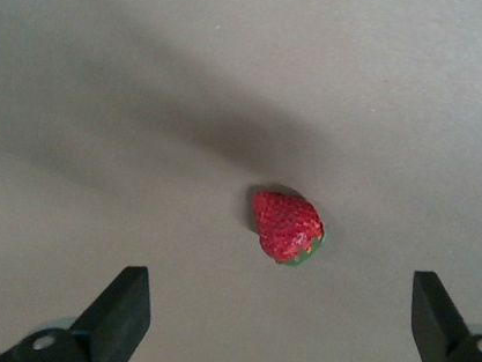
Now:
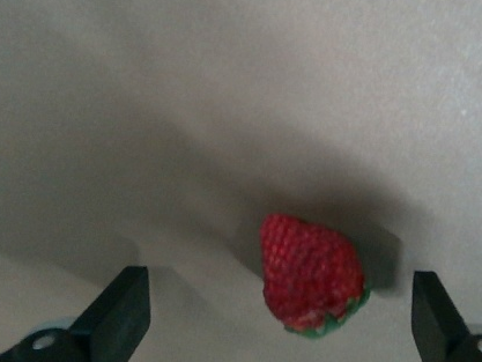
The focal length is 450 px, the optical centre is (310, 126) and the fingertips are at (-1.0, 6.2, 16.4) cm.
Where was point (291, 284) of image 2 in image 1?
[276, 235]
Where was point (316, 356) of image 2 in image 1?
[297, 276]
